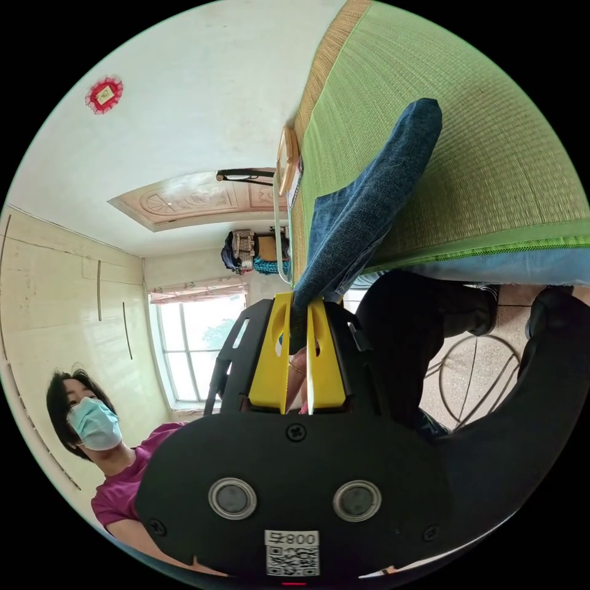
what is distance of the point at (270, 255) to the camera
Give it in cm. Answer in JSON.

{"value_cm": 279.8}

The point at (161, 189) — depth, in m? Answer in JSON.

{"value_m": 1.250}

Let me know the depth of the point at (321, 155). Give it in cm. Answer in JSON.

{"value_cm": 55.5}

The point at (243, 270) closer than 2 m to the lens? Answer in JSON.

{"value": false}

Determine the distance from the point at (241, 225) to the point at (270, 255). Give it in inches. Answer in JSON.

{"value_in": 26.7}

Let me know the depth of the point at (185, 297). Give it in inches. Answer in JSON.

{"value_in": 124.3}

